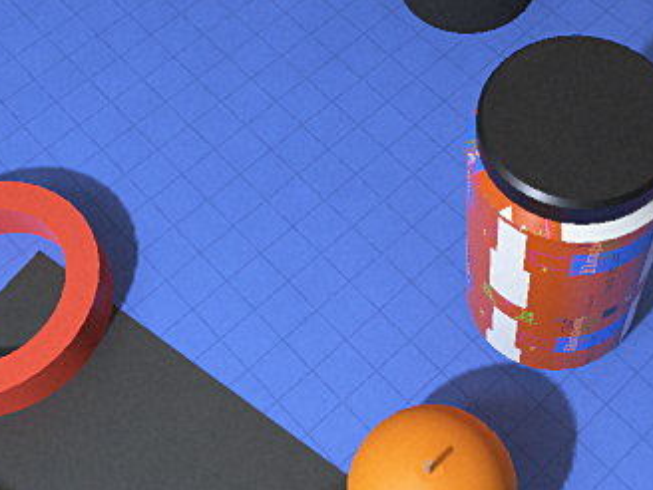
For this image, determine the depth of the jar at (568, 196). Roughly is fine.

35 cm from the camera.

How far back from the lens is the point at (421, 421)? Roughly is fine.

The camera is 42 cm from the point at (421, 421).

From where this photo was taken, how far away is the point at (628, 249)? Roughly is fine.

Depth: 37 cm.

Is it the case that the point at (188, 188) lies farther from the camera than the point at (590, 291)?

yes

For this image, determine the depth of the point at (460, 150). Roughly is fine.

That's 53 cm.

Depth reading at the point at (30, 451)? Roughly is fine.

Its depth is about 49 cm.

Tell me the distance from the viewpoint to the point at (100, 52). Roughly is fine.

Around 58 cm.

